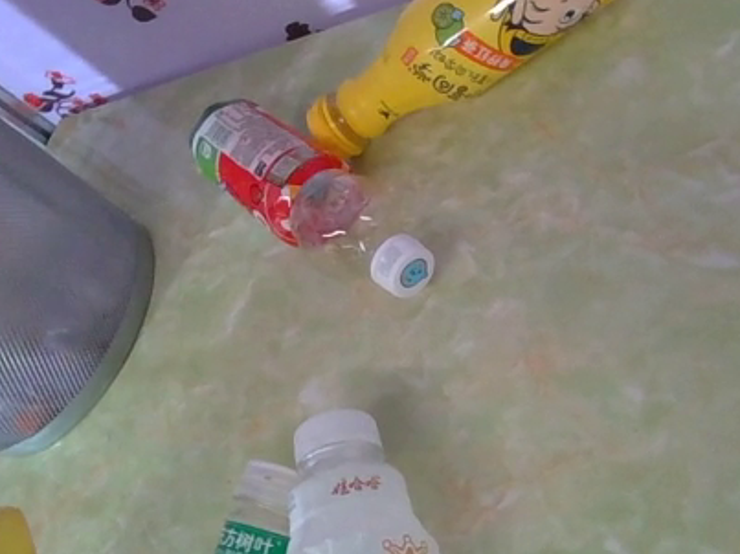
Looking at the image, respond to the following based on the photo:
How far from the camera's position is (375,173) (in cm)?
46.1

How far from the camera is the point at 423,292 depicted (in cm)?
39.5

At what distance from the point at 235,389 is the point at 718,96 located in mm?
314

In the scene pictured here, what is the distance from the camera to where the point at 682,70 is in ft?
1.199

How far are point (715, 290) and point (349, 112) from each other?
0.239m

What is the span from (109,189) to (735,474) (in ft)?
1.853

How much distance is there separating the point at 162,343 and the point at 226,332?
6.3 cm

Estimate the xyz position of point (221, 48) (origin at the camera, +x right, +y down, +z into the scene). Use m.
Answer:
(-0.138, -0.212, 0.654)

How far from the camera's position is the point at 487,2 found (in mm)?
377

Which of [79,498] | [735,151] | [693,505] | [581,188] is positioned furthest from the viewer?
[79,498]

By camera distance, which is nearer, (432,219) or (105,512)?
(432,219)

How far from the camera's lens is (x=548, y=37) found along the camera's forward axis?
15.39 inches

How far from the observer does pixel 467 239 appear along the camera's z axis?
0.395 metres

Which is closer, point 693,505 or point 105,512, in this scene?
point 693,505

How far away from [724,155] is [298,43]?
0.371 m

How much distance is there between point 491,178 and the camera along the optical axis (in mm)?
405

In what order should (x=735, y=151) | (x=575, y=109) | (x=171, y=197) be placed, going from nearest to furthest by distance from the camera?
(x=735, y=151), (x=575, y=109), (x=171, y=197)

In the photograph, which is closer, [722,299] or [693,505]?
[693,505]

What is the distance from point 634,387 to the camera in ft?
1.006

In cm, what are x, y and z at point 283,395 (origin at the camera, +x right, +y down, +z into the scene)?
(-5.0, 6.8, 41.8)

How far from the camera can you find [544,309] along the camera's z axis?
34.8 cm

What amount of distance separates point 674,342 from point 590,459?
0.062 metres

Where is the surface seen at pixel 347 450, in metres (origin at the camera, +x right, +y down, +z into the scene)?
(-0.010, 0.076, 0.318)
